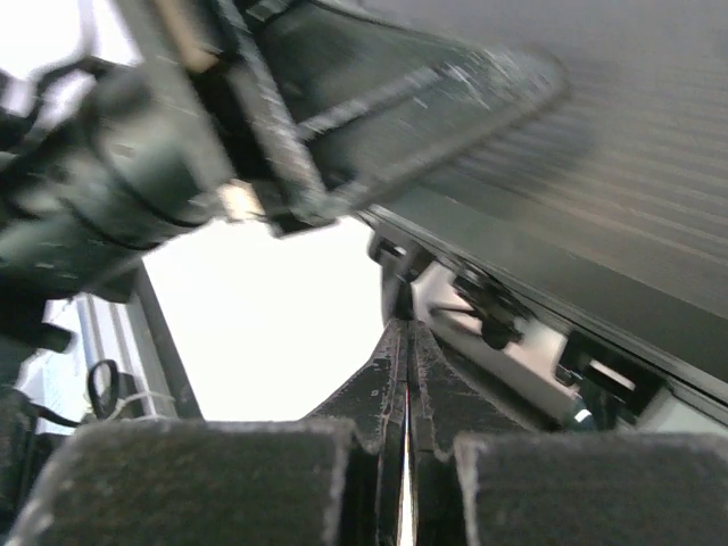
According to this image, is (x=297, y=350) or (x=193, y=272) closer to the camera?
(x=297, y=350)

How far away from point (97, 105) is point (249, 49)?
0.056 meters

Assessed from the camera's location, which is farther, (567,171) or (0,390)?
(0,390)

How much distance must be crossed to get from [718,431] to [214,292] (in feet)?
1.183

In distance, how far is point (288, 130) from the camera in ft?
0.471

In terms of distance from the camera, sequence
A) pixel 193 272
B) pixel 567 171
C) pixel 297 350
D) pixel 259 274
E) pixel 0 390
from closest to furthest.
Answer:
pixel 567 171
pixel 0 390
pixel 297 350
pixel 259 274
pixel 193 272

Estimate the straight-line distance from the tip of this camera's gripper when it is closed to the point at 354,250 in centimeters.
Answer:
18.7

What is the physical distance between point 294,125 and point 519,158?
0.241ft

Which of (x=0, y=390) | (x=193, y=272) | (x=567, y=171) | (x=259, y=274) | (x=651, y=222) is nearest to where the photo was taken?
(x=651, y=222)

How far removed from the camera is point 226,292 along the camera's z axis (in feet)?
1.336

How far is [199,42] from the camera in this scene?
139 mm

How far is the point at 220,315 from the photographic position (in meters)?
0.400

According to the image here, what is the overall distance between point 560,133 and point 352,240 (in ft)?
0.655

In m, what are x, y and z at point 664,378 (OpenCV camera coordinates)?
(0.092, 0.032, 0.140)

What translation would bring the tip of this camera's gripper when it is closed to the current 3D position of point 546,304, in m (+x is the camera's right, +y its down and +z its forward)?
(0.045, -0.007, 0.004)

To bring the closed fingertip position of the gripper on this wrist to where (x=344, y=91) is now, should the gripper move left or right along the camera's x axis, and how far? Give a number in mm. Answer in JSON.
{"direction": "left", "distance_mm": 20}

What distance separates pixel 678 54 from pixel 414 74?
0.262 ft

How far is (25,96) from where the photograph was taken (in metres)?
0.175

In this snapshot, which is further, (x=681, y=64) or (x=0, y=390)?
(x=0, y=390)

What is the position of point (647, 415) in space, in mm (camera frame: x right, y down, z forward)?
(88, 44, 144)

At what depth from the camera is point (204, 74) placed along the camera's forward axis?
0.471 feet

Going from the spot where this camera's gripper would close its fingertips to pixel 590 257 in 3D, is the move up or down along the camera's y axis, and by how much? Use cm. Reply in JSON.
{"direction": "up", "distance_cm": 2.1}

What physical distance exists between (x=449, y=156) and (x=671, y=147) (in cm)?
6.3

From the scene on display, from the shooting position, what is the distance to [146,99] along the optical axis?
0.157m

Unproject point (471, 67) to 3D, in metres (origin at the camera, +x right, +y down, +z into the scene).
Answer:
(0.032, -0.060, 0.141)

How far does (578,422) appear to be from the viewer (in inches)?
6.70

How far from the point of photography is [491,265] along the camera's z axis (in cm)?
15.3
